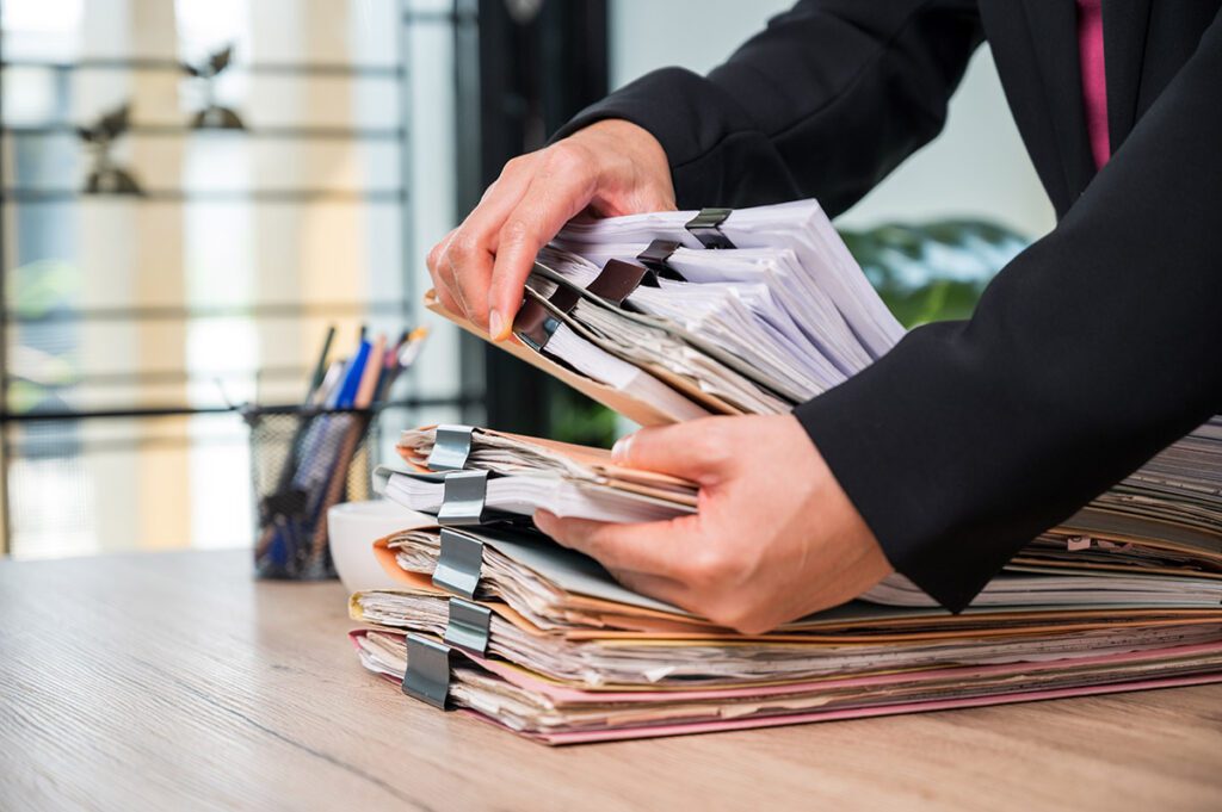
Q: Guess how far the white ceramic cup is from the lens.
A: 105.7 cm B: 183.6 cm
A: A
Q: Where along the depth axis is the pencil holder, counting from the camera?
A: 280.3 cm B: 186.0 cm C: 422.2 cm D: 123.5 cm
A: D
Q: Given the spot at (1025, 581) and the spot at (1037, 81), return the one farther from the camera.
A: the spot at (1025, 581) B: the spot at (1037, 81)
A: B
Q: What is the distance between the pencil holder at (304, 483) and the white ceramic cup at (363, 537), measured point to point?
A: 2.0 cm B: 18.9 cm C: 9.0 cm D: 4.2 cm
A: B
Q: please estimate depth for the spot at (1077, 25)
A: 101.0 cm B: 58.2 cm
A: A
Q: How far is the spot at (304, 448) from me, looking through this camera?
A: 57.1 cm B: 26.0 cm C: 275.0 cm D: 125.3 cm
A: D
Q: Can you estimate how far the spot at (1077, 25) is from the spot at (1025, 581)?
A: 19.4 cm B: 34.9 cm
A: B
